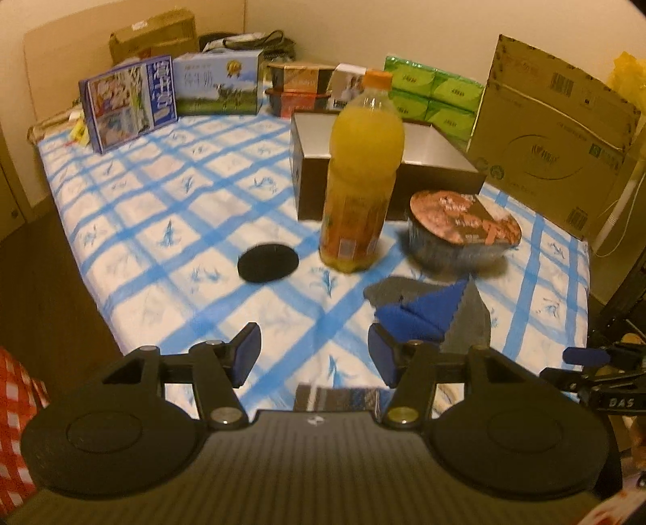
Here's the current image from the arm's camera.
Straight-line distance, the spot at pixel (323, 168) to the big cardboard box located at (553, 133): 57.5 centimeters.
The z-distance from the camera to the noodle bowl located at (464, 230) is 39.2 centimeters.
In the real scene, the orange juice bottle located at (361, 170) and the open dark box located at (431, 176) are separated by 20.4 centimeters, point to point.
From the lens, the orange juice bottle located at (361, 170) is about 32.4 centimeters away.
